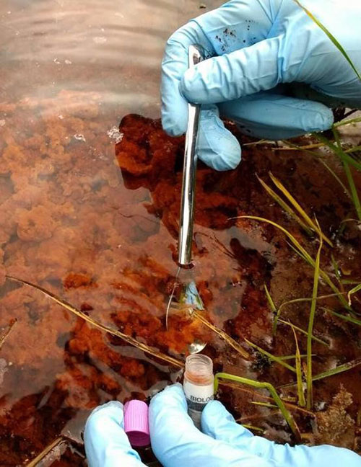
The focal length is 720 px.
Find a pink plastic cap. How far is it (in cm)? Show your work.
Location: (136, 423)
Edges: (134, 399), (139, 447)
Apparent size = √((139 - 134)² + (447 - 399)²) = 48 px
Actual size ≈ 2.1 cm
Depth = focal length · actual size / apparent size = 720 · 2.1 / 48 = 31.5 cm
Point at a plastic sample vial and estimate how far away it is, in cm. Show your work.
Location: (198, 385)
Edges: (196, 427), (199, 354)
Apparent size = √((199 - 196)² + (427 - 354)²) = 73 px
Actual size ≈ 3.2 cm
Depth = focal length · actual size / apparent size = 720 · 3.2 / 73 = 31.6 cm
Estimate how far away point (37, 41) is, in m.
0.430
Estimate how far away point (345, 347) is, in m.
0.352
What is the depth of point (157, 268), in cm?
36.4
